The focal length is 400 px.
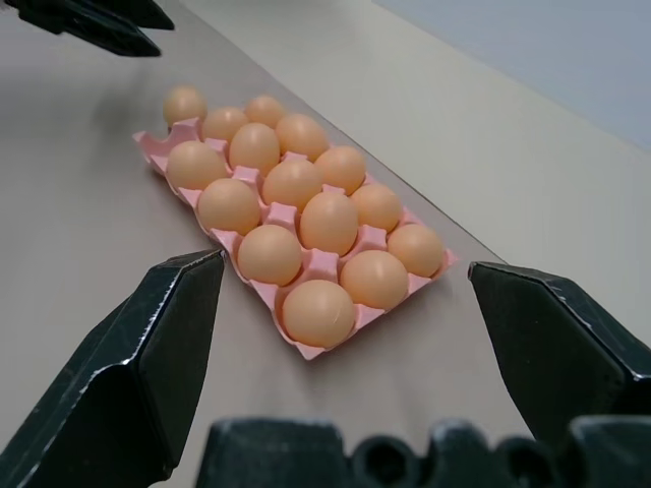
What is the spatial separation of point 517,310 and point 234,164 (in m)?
0.26

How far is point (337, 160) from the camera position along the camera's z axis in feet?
1.03

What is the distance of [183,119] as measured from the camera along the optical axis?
0.35 meters

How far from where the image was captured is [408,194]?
1.217ft

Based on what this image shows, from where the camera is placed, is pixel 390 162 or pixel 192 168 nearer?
pixel 192 168

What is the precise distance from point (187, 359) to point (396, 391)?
181 millimetres

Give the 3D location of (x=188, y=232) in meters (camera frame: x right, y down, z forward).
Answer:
(-0.096, -0.008, 0.294)

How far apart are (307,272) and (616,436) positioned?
8.01 inches

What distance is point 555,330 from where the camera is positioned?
0.07 meters

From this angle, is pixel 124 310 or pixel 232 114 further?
pixel 232 114

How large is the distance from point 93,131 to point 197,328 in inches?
13.36

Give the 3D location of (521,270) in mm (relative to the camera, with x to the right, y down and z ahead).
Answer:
(43, 6, 85)

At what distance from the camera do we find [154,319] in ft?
0.20

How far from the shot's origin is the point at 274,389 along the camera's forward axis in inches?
8.58

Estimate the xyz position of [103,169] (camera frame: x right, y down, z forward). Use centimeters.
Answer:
(-17.4, -5.9, 32.0)

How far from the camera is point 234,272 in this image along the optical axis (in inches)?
10.84

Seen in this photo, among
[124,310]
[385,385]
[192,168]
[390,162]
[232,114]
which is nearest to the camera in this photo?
[124,310]

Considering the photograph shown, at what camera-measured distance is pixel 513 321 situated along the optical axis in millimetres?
82

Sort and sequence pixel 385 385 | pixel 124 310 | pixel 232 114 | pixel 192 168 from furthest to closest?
pixel 232 114
pixel 192 168
pixel 385 385
pixel 124 310

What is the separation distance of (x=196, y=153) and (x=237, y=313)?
0.12 meters

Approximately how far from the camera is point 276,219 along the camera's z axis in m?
0.27

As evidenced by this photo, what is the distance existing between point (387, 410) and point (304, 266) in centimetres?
9.5

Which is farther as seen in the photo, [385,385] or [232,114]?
[232,114]
